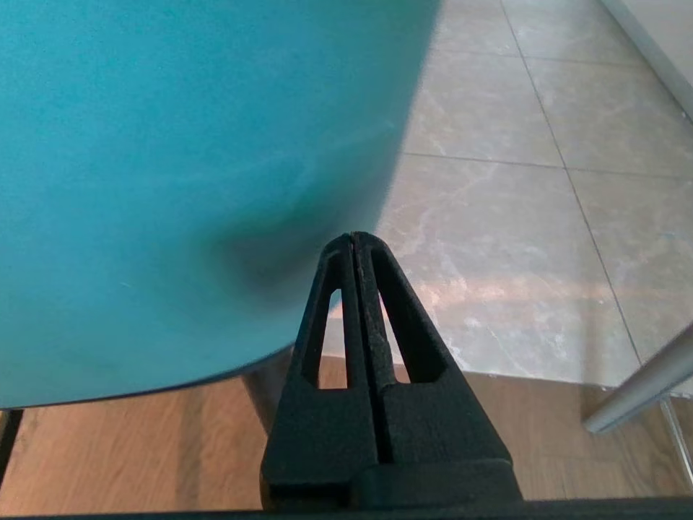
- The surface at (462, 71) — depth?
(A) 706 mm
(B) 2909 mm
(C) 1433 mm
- C
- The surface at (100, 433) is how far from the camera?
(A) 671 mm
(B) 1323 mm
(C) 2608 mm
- A
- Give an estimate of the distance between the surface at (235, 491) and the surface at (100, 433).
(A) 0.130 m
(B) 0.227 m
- B
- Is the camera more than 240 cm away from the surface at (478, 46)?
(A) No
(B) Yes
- A
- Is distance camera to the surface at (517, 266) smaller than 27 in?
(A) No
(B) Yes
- A
